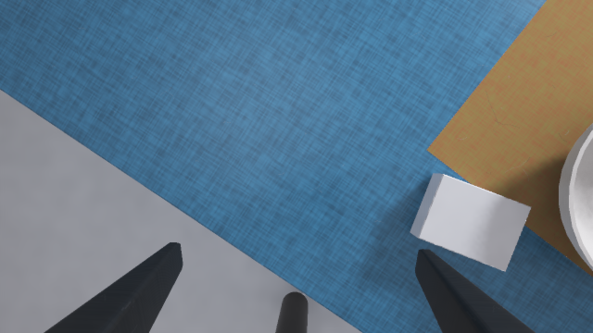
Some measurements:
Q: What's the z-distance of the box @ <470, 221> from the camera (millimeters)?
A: About 250 mm.
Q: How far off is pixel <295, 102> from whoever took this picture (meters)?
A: About 0.280 m.
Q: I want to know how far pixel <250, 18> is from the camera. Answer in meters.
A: About 0.282 m.
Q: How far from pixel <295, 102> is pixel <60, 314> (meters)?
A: About 1.318 m.
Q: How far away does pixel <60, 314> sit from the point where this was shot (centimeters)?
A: About 110.2 cm.
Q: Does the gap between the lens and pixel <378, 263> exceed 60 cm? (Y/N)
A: N.
